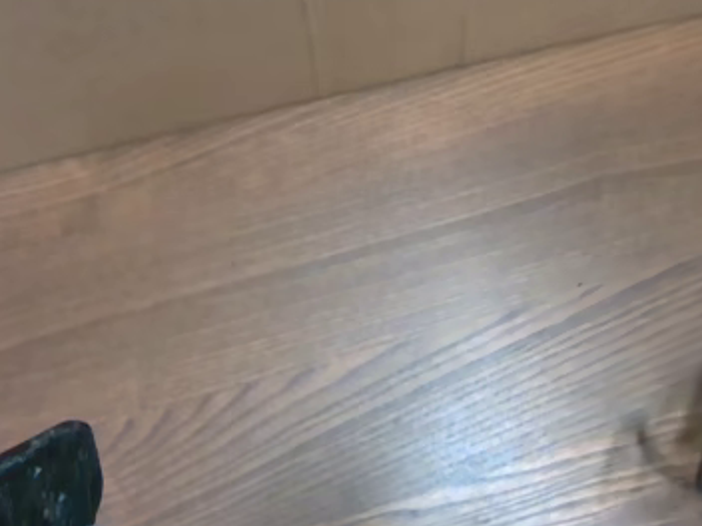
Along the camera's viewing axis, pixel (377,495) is 51 cm out.
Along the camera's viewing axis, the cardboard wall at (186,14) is 51 cm out.
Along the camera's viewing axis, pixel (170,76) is 57 cm out.
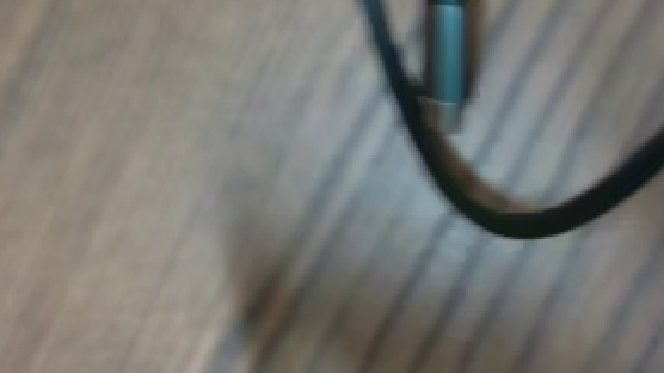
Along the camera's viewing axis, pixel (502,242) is 16 cm out.
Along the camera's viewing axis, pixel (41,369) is 20 cm out.
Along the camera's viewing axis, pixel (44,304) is 20 cm out.
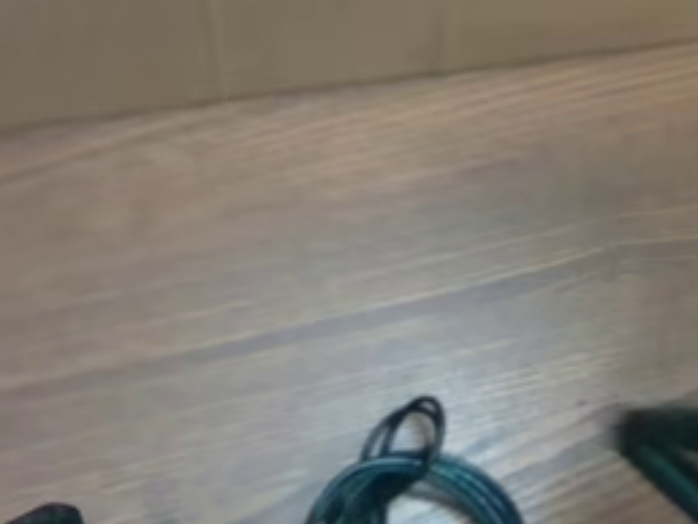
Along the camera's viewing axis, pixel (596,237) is 58 cm out.
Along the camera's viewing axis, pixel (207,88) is 60 cm out.
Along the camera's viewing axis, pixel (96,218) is 58 cm out.
